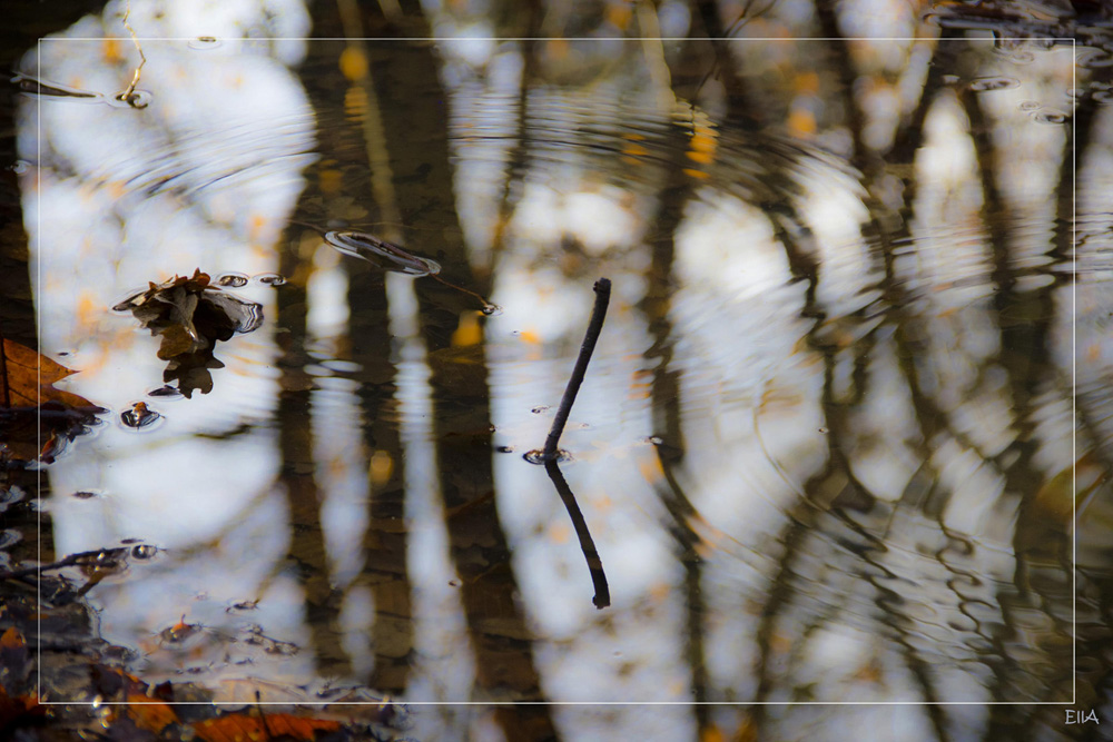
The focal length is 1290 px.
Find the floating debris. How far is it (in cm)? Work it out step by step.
Position in the image: (191, 325)
Opposite edges: (129, 296), (228, 339)
Size in pixels = √((228 - 129)² + (339 - 296)²) = 108 px
Actual size ≈ 8.2 cm
Distance = focal length × actual size / size in pixels = 1290 × 8.2 / 108 = 97.9 cm
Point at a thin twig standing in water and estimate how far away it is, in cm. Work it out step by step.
Position in the image: (579, 369)
Opposite edges: (545, 461), (608, 280)
Size in pixels = √((608 - 545)² + (461 - 280)²) = 192 px
Actual size ≈ 11.9 cm
Distance = focal length × actual size / size in pixels = 1290 × 11.9 / 192 = 80.0 cm
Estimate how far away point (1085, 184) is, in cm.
120.8
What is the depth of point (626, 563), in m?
0.81
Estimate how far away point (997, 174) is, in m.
1.22
